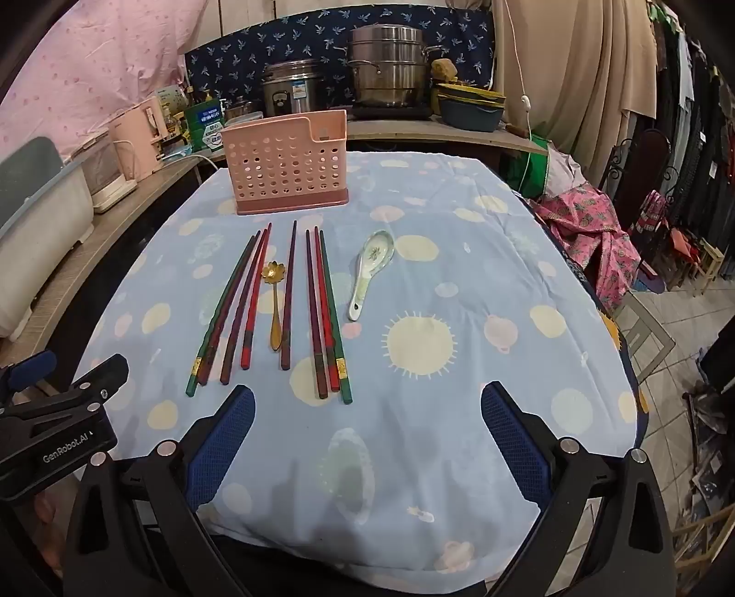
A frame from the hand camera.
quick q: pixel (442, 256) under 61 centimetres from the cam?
Yes.
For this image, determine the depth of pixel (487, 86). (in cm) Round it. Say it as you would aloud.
Eighty-five centimetres.
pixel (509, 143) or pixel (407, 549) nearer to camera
Pixel (407, 549).
